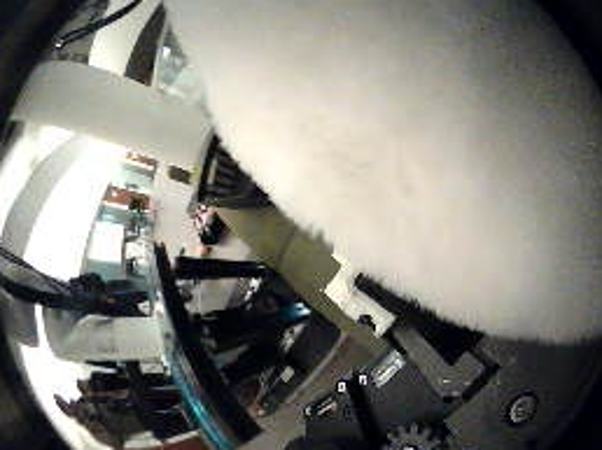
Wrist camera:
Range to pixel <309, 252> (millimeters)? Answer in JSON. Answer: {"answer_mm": 440}
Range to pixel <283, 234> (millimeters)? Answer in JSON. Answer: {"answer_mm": 504}
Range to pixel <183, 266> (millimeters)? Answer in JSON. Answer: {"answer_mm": 404}
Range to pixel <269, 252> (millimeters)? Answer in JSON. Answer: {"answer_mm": 530}
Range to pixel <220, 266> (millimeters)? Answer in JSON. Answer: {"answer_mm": 498}
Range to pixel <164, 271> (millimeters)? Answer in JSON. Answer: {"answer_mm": 399}
